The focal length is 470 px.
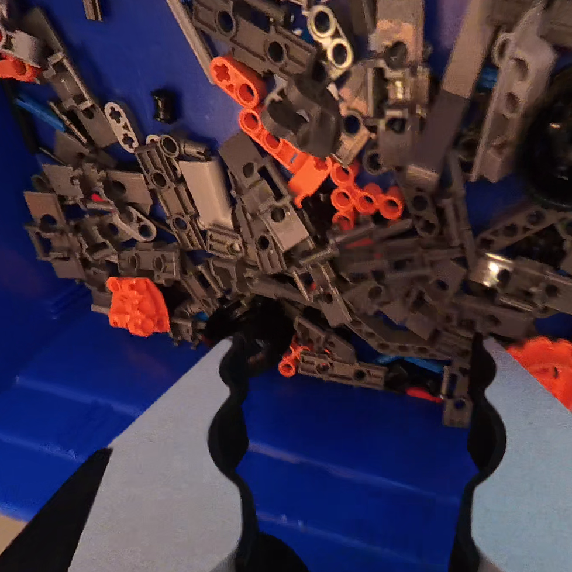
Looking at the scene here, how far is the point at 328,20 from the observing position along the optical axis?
0.470 ft

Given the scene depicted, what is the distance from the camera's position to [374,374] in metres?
0.195

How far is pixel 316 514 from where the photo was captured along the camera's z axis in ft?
0.528

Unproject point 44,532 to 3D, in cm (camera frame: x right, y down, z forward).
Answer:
(-3.7, 3.9, 7.4)

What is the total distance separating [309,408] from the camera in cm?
19.9

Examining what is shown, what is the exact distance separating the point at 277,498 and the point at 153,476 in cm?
9.8

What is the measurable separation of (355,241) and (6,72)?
126 millimetres

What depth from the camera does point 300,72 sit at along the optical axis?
0.146 m

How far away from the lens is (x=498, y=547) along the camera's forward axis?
6.0 cm

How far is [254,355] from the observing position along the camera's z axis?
0.618 ft

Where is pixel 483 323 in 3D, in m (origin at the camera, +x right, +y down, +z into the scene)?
(0.071, 0.014, 0.160)

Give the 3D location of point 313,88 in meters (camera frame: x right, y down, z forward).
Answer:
(0.010, -0.051, 0.144)

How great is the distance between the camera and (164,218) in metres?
0.199

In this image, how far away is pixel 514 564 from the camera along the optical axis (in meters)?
0.057
